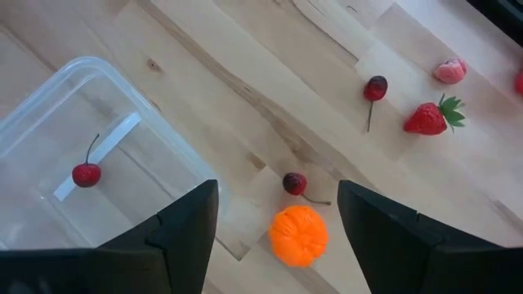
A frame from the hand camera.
(1) In which direction, rightward or leftward from the camera, would a sideways sweep of the orange ball bring it into contact with the single stemmed cherry located at [86, 173]?
Solution: leftward
(2) Rotate the picture so its right edge becomes the top. Is the orange ball now above or below the single stemmed cherry located at [86, 173]?
Solution: above
(3) Reading the image line by line, starting at the top like a page of text, which of the orange ball or the single stemmed cherry located at [86, 173] comes later?
Solution: the orange ball
